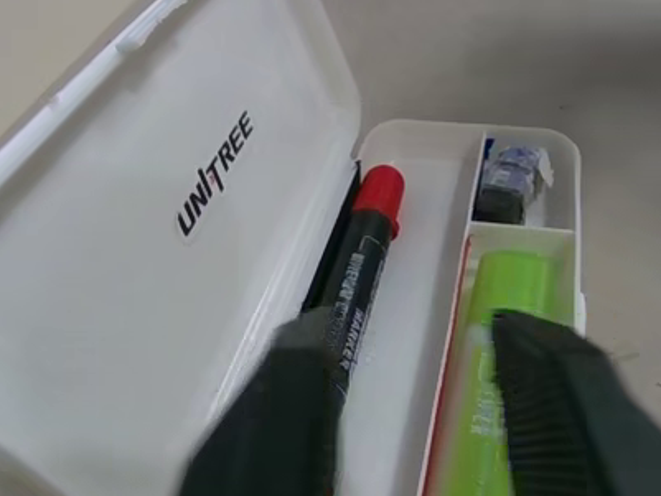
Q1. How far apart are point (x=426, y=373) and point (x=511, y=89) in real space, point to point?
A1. 6.8 inches

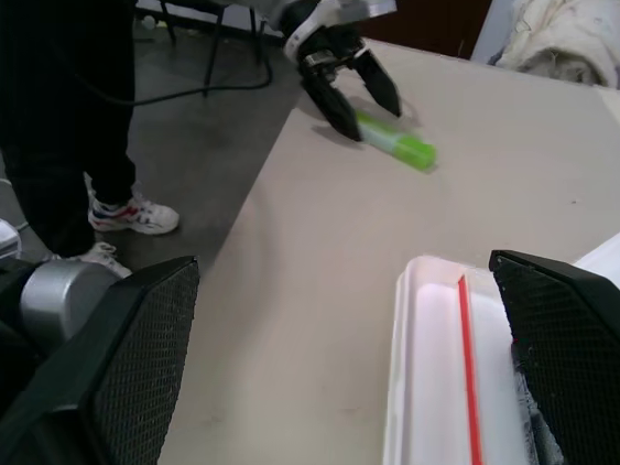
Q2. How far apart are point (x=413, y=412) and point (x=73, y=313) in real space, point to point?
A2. 10.5 inches

